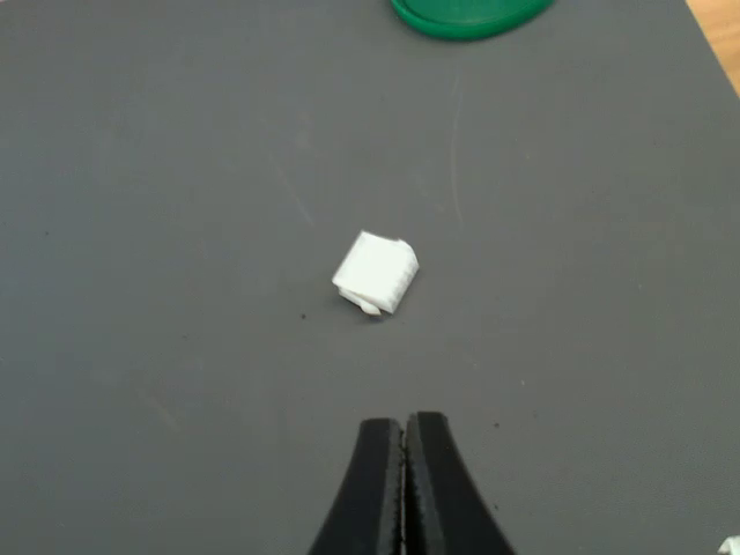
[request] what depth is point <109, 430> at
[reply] 10.8 inches
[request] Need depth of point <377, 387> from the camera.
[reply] 10.2 inches
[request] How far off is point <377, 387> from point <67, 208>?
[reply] 7.1 inches
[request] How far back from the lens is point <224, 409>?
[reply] 10.6 inches
